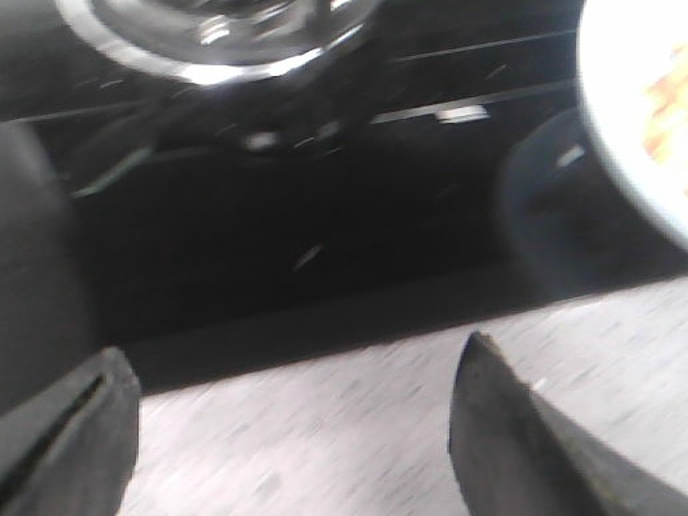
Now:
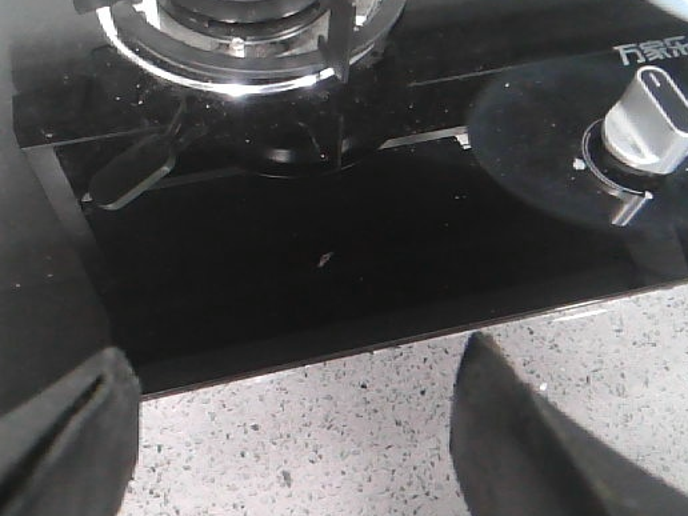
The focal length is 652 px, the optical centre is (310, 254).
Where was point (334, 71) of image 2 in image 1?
[321, 50]
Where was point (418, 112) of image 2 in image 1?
[408, 93]
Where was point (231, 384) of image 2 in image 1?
[218, 383]
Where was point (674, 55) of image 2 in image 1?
hidden
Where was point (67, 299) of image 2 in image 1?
[42, 295]
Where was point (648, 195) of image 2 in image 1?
hidden
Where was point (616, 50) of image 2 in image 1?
hidden
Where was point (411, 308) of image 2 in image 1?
[403, 301]
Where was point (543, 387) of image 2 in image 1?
[538, 381]
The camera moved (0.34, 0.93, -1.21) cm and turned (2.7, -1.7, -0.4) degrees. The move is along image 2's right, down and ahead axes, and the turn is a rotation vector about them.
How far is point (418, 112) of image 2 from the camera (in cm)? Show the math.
Same point in image 1: (408, 93)
Lens distortion: small
With the camera's turn undone = (408, 93) rotated by (-2.7, 1.7, 0.4) degrees = (428, 125)
Shift in y = 125 - 112 = 13 px
Pixels from centre = 125 - 254 = -129 px
Depth = (focal length × move down - pixels from centre × move ahead) / shift = (652 × 0.93 - (-129) × (-1.21)) / 13 = (606.36 - 156.09) / 13 = 450.27 / 13 = 34.6 cm
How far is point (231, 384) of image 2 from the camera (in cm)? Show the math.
Same point in image 1: (218, 383)
Lens distortion: small
With the camera's turn undone = (218, 383) rotated by (-2.7, 1.7, 0.4) degrees = (236, 414)
Shift in y = 414 - 384 = 30 px
Pixels from centre = 414 - 254 = 160 px
Depth = (focal length × move down - pixels from centre × move ahead) / shift = (652 × 0.93 - 160 × (-1.21)) / 30 = (606.36 - (-193.6)) / 30 = 799.96 / 30 = 26.7 cm
